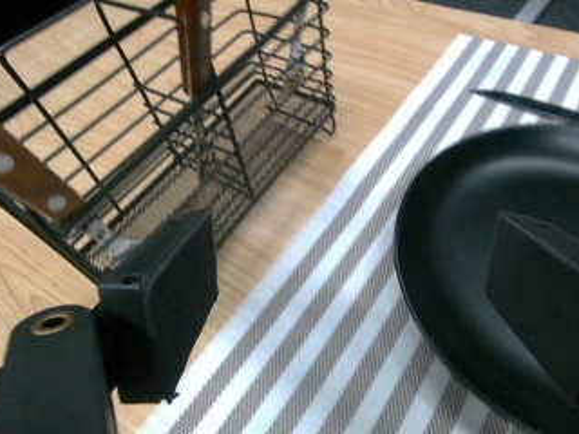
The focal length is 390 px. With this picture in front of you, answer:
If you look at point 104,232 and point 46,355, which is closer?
point 46,355

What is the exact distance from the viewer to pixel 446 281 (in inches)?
9.02

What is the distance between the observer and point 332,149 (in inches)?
12.79

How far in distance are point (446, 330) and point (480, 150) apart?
135 mm

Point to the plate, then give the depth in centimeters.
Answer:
(565, 217), 24.3 centimeters

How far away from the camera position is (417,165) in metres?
0.300

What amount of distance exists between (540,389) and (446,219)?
0.109 metres

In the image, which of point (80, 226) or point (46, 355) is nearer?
point (46, 355)

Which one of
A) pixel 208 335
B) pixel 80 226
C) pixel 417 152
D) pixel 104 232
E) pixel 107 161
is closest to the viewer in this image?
pixel 80 226

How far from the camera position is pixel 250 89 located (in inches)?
13.78

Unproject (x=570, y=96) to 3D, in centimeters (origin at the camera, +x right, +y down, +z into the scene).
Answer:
(23.8, -10.2, 31.7)

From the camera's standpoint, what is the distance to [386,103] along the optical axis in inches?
13.68

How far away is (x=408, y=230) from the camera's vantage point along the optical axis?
0.240 metres

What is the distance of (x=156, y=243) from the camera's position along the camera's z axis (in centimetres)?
8.0

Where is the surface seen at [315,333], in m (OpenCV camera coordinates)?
(0.016, 0.070, 0.236)

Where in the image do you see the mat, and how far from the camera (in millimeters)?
[355,272], 255 millimeters

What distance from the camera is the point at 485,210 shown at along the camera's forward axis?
0.255 meters

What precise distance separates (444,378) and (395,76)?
27.4cm

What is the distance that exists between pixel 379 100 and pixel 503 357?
23.7cm
